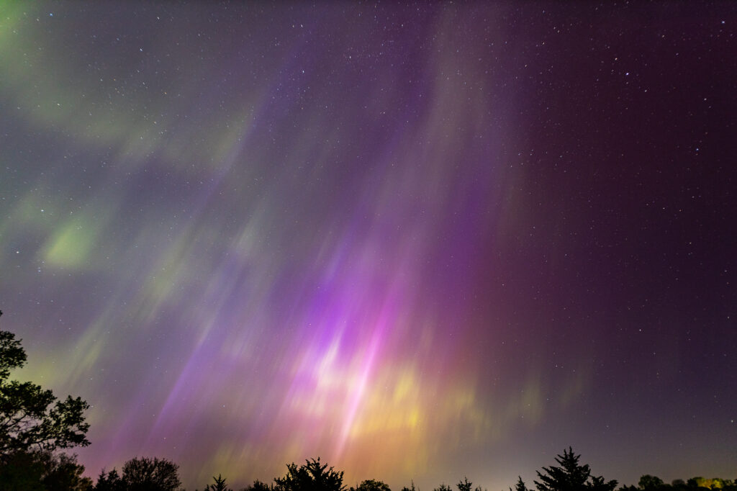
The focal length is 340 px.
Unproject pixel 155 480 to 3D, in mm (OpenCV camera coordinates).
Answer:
(-37778, 41600, 59625)

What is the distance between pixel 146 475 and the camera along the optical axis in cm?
5981

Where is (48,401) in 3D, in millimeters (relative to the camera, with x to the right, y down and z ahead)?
(-25141, 12245, 26469)

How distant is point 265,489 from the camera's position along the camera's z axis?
23.7 m

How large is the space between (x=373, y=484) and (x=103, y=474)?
53.1 meters

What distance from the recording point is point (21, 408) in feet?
82.1

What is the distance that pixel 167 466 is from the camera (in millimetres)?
63312

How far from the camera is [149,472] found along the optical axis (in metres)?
60.6

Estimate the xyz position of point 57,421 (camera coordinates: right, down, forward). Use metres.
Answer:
(-24.71, 14.00, 26.80)

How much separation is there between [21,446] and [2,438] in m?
1.45

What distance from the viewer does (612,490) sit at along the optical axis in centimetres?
2009

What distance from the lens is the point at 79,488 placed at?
47.3m

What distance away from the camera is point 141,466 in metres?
61.0

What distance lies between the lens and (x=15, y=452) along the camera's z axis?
83.0ft
